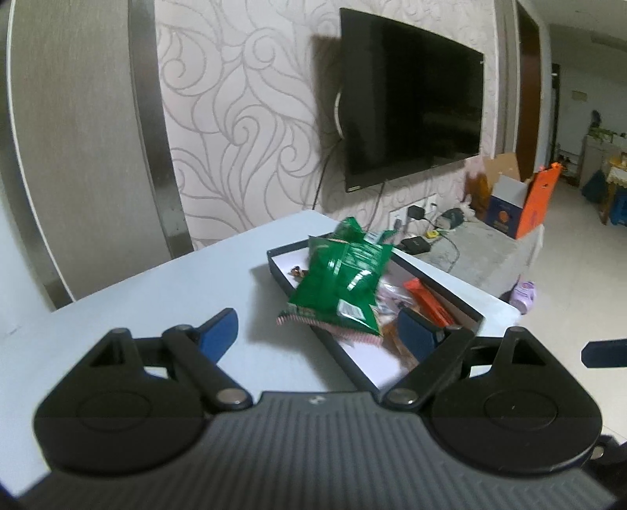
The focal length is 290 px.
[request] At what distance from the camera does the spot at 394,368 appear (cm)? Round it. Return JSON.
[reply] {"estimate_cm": 30}
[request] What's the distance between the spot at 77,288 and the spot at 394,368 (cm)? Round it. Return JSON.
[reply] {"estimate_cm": 64}
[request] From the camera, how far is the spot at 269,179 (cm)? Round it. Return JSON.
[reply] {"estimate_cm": 74}
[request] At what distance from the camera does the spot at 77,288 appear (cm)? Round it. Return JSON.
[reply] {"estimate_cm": 47}
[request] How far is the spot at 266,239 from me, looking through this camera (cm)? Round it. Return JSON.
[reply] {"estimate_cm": 59}
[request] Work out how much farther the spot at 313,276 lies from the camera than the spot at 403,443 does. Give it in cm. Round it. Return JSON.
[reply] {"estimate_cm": 26}
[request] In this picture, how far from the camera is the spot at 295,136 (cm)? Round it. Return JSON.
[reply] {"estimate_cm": 74}
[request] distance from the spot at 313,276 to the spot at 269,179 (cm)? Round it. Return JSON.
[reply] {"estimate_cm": 50}
